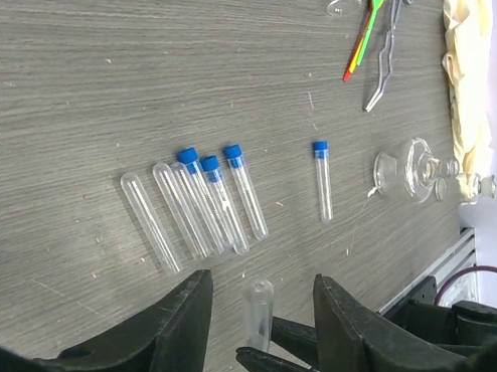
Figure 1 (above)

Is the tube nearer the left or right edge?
left
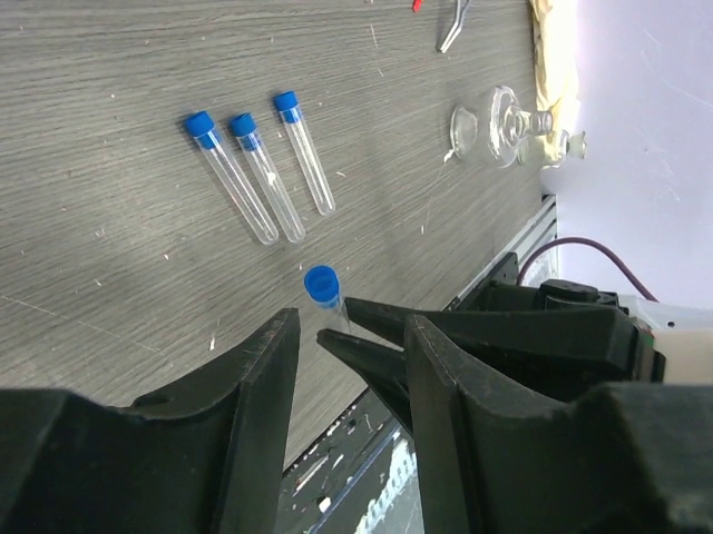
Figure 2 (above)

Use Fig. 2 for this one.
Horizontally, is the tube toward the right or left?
left
